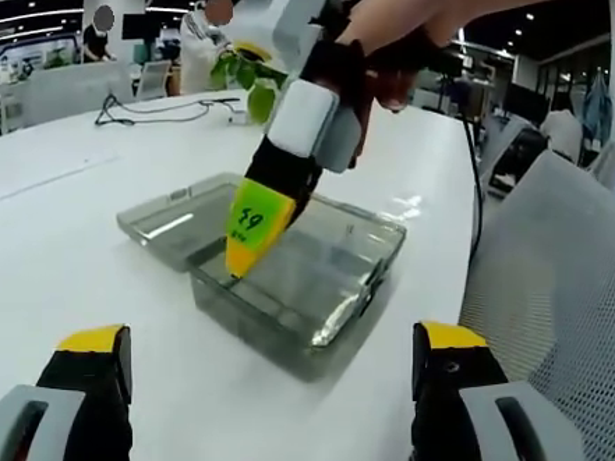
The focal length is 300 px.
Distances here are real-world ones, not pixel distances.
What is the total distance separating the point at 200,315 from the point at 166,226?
96 mm

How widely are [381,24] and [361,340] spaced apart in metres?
0.21

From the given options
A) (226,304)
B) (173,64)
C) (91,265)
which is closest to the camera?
(226,304)

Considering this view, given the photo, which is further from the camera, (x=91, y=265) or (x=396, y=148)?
(x=396, y=148)

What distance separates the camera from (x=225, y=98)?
1063 mm

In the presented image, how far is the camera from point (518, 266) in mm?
251

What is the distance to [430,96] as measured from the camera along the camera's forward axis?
14.544 ft

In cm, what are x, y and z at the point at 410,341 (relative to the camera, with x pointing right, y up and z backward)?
(8.3, -8.9, -21.3)

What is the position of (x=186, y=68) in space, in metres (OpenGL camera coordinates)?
(-0.694, 0.942, -1.425)

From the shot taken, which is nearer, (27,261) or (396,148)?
(27,261)

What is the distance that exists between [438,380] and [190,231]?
0.23 metres

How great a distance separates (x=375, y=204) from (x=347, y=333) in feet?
0.78

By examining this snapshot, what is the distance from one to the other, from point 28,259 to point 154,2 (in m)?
5.73

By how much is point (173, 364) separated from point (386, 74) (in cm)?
23.8

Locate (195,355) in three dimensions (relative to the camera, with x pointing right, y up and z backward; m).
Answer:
(-0.072, -0.087, -0.177)

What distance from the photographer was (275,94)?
0.64 metres

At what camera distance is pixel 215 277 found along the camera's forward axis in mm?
224

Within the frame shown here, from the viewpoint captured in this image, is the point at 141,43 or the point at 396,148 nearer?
the point at 396,148

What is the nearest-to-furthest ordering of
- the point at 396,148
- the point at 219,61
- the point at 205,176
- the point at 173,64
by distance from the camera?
the point at 205,176
the point at 219,61
the point at 396,148
the point at 173,64

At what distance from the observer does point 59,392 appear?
1.80 inches

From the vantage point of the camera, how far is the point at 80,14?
2.94 meters

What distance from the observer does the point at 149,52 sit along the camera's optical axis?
9.467 ft

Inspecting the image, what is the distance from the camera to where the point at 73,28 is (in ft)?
9.99
